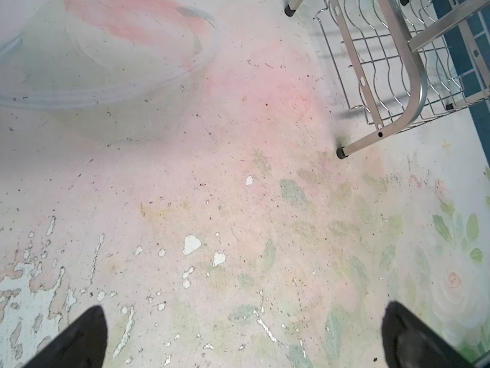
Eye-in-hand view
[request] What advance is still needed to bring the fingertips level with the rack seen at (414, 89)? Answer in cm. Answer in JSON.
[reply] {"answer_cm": 22.5}
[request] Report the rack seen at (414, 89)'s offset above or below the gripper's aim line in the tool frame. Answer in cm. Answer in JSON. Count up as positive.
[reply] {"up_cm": 0.6}
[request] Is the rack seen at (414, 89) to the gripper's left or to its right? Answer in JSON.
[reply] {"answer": "right"}
